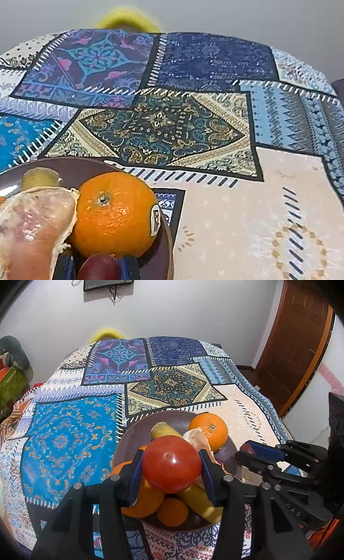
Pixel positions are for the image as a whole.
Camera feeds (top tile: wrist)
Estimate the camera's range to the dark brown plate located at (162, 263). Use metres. About 0.166 metres from the camera.
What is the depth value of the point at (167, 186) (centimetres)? It's roughly 24.9 centimetres from the lens.
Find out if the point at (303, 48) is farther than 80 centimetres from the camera Yes
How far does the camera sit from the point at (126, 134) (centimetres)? The point at (126, 134) sits about 31.7 centimetres away.
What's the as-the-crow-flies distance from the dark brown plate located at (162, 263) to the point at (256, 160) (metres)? Roughly 0.170 metres in a straight line.
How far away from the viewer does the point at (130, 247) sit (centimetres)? The camera is 15.6 centimetres from the point at (130, 247).
